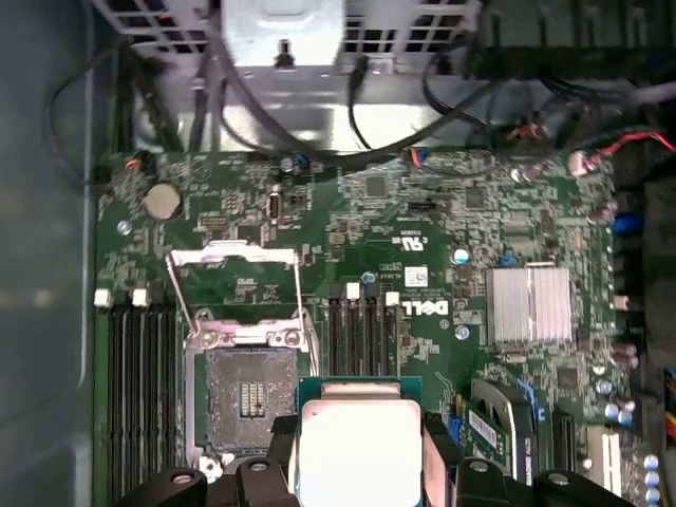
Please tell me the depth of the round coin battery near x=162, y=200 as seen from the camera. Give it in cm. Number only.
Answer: 23.8
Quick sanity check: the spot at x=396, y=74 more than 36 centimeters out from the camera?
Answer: no
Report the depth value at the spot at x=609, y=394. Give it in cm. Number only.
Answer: 24.2
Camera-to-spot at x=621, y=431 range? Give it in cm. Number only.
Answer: 23.7
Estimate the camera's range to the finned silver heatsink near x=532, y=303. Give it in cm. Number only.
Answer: 23.3
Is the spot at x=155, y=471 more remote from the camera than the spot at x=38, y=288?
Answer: yes
